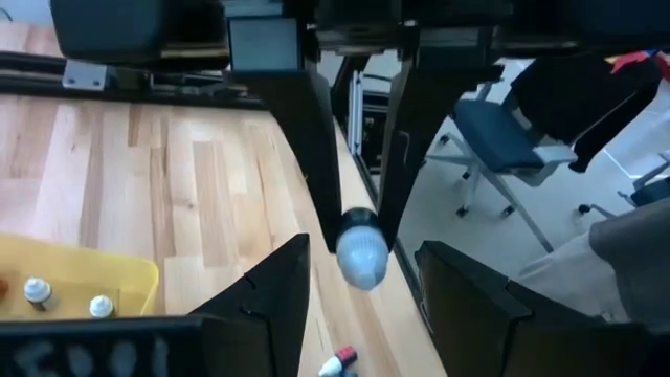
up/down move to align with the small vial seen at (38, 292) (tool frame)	13.7 centimeters down
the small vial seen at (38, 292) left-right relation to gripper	left
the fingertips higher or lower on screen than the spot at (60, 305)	higher
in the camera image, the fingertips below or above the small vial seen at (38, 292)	above
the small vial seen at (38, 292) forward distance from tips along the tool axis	16.1 centimeters
